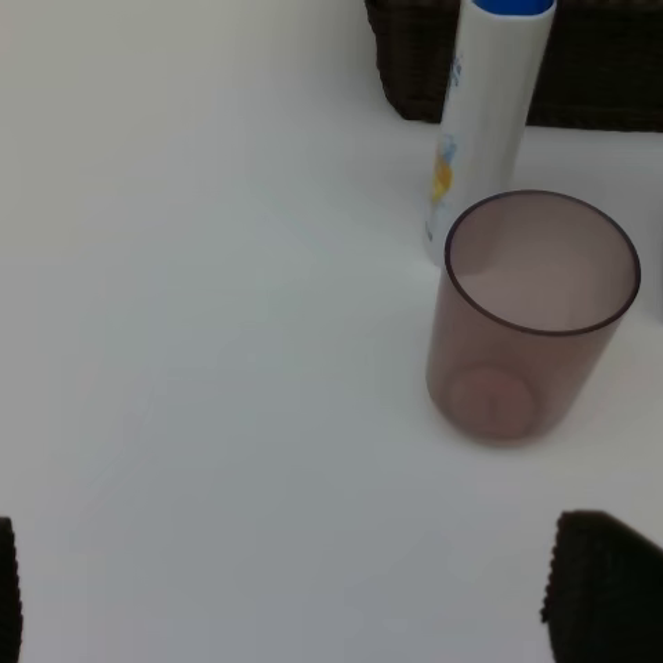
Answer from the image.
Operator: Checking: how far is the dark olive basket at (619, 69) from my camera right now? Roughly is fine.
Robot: Somewhere near 459 mm.
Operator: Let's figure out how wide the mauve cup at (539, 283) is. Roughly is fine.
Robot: Around 67 mm, I'd say.
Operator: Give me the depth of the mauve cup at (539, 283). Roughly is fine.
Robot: Its depth is about 369 mm.
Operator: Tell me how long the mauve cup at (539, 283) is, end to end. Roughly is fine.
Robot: Around 107 mm long.
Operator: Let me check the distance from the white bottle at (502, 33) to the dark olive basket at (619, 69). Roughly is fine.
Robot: It comes to 146 mm.
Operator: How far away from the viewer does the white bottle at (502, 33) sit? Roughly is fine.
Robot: Roughly 350 mm.
